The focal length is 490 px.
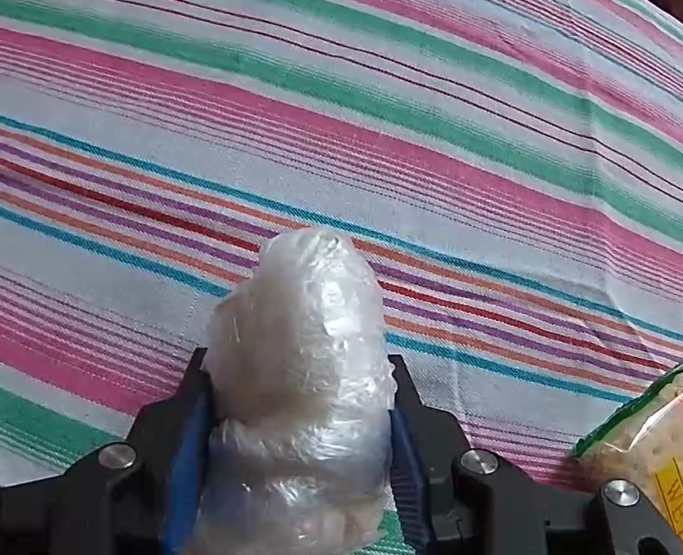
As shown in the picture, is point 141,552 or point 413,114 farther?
point 413,114

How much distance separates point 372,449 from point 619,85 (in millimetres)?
225

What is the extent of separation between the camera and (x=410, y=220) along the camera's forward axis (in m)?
0.15

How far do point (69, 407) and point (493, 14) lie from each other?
23.5 centimetres

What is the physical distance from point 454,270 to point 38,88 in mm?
152

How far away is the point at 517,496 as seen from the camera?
0.240ft

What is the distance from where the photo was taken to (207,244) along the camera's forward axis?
0.13 meters

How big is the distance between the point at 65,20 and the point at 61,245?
0.325 ft

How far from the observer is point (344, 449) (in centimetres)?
8.9

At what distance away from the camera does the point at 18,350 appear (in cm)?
10.9

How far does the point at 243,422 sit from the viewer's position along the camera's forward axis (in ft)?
0.30

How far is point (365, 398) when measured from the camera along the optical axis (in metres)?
0.09

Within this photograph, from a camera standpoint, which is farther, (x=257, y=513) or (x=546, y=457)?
(x=546, y=457)

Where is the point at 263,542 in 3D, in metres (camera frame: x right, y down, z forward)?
(-0.014, 0.053, 0.087)

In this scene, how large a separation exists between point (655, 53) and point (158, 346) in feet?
1.02

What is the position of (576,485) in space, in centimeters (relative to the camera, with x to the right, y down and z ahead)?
(7.5, 6.6, 13.2)

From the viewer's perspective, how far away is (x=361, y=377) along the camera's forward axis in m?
0.09

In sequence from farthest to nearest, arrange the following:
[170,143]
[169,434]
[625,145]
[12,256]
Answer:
[625,145], [170,143], [12,256], [169,434]

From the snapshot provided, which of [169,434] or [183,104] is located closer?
[169,434]

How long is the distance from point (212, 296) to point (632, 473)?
0.437 feet

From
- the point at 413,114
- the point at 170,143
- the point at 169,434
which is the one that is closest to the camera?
the point at 169,434

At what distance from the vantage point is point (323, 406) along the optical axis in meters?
0.09

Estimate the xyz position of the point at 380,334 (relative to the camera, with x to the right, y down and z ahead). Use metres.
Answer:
(0.008, 0.012, 0.101)
